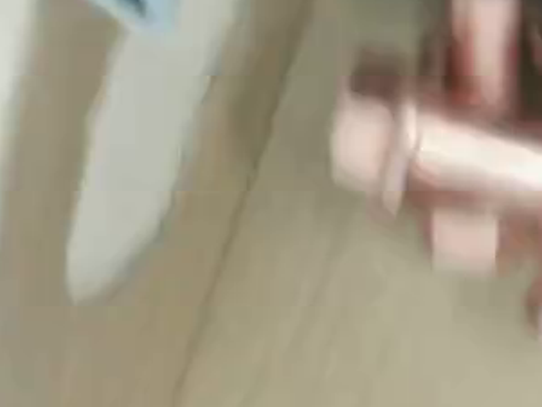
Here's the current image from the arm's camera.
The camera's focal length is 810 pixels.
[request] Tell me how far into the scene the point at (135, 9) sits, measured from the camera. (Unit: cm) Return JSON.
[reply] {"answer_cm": 11.8}
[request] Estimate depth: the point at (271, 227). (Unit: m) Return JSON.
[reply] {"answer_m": 0.171}
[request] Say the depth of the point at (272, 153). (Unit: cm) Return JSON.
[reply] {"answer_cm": 16.9}
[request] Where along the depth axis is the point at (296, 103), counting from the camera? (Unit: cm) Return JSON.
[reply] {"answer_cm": 16.7}
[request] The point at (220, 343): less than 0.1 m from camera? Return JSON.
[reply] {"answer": false}
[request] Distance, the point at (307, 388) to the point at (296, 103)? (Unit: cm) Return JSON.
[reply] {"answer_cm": 5.9}
